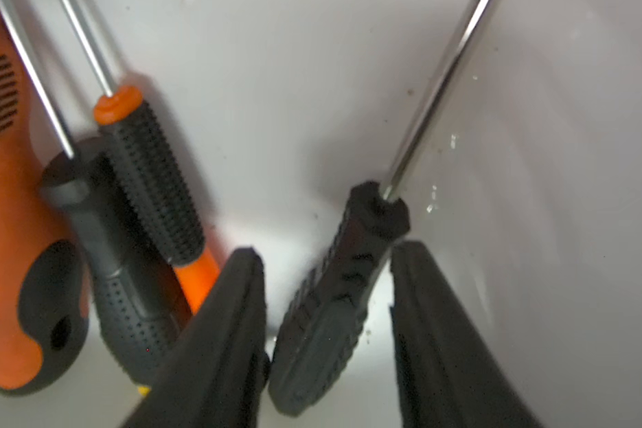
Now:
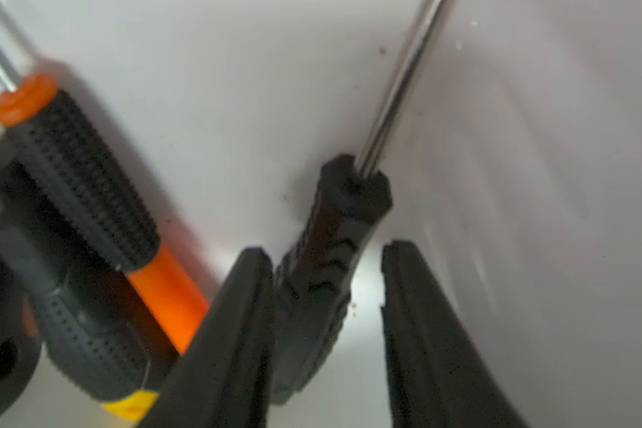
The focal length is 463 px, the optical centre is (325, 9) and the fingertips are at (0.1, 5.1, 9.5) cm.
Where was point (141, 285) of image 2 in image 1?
[185, 279]
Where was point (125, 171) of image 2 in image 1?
[183, 175]
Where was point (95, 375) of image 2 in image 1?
[138, 357]
